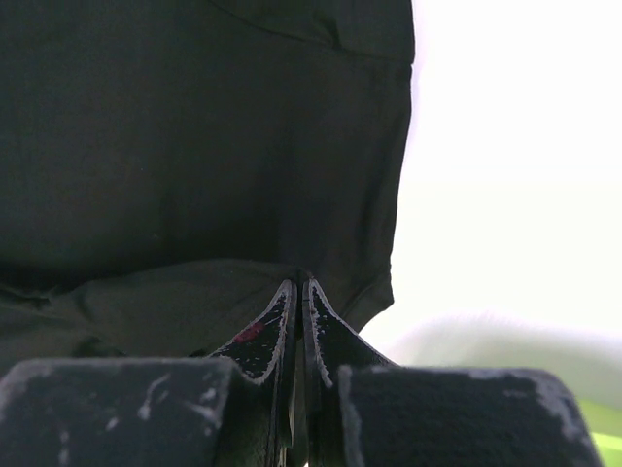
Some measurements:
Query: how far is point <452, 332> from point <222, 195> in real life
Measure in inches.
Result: 7.8 in.
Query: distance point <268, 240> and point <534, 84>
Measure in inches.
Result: 8.1 in.
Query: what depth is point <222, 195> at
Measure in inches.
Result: 10.2 in.
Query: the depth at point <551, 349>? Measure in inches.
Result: 11.5 in.
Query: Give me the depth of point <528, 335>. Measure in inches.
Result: 11.4 in.
